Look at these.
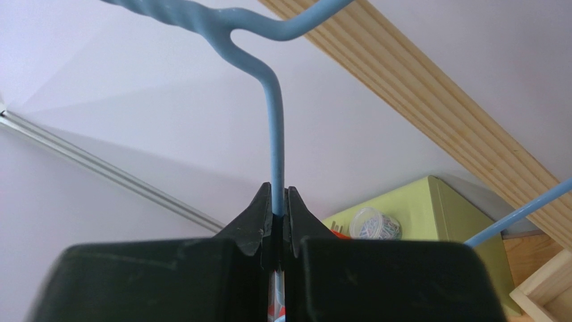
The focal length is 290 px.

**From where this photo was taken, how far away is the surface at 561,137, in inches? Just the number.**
13.8

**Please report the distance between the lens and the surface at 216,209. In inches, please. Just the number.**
33.0

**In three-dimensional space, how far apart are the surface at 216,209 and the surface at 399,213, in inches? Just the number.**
21.3

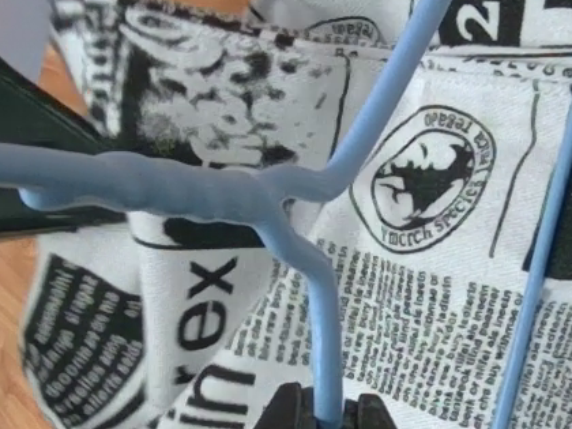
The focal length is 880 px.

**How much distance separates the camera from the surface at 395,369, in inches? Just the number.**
9.2

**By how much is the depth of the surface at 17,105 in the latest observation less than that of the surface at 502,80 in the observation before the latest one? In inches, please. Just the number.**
2.2

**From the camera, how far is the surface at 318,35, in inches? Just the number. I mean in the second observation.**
11.1

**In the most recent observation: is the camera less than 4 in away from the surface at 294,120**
nope

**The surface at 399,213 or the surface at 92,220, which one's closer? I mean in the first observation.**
surface at 399,213

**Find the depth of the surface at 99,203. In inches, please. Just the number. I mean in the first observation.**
31.2

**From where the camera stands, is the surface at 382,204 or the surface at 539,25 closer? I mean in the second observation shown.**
surface at 539,25

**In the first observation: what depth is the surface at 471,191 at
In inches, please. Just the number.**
17.7

